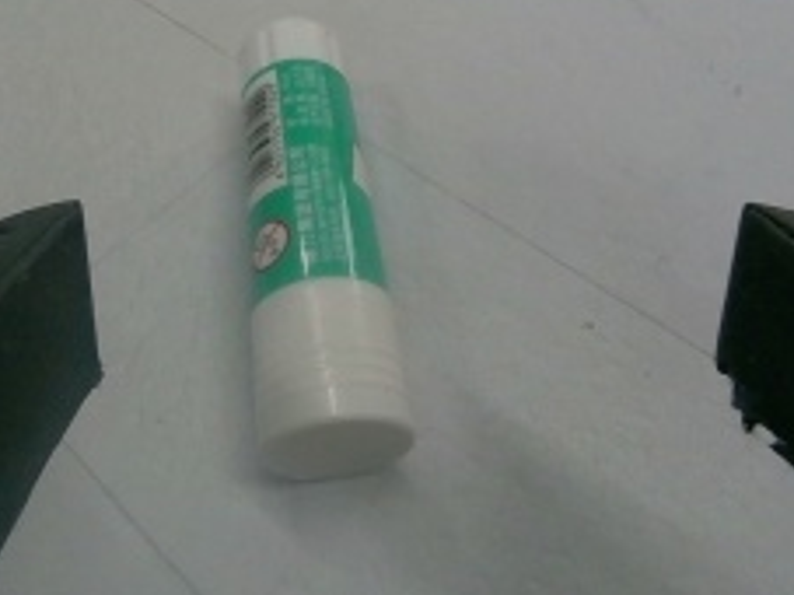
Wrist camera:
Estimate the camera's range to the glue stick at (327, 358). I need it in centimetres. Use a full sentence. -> From the viewpoint of this photo, the glue stick at (327, 358) is 12.2 cm away.
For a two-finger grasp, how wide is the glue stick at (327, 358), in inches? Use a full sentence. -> The true width of the glue stick at (327, 358) is 0.9 in.
